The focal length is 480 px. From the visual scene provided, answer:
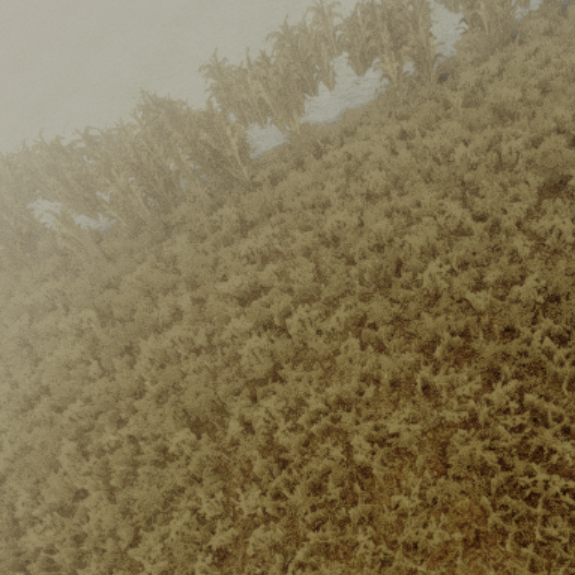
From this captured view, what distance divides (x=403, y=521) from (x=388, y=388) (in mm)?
2048

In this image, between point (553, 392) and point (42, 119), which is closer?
point (553, 392)

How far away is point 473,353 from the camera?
24.9 ft

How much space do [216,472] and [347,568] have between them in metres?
2.69

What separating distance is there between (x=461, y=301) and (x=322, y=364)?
270 centimetres

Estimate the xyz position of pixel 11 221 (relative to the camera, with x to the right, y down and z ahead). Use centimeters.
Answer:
(-747, -174, 1367)

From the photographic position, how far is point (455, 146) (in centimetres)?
1033

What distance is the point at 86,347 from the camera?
1042cm

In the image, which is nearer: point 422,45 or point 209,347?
point 209,347

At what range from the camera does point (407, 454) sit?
7.00m

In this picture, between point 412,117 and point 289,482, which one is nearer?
point 289,482

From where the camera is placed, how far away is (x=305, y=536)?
681cm

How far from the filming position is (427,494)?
629cm

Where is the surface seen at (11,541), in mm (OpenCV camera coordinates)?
(-4791, 4442, 8364)

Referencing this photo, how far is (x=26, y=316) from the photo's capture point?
11.5 m

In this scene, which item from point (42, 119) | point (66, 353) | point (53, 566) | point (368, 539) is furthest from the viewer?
point (42, 119)

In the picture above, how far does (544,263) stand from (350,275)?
128 inches

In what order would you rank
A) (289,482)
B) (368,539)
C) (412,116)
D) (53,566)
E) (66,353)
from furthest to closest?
(412,116)
(66,353)
(53,566)
(289,482)
(368,539)

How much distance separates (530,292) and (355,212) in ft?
12.7

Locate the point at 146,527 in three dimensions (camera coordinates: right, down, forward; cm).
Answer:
(-228, 392, 770)

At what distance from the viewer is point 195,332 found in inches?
392

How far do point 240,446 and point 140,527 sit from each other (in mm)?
2197

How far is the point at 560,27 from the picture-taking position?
11.2 meters
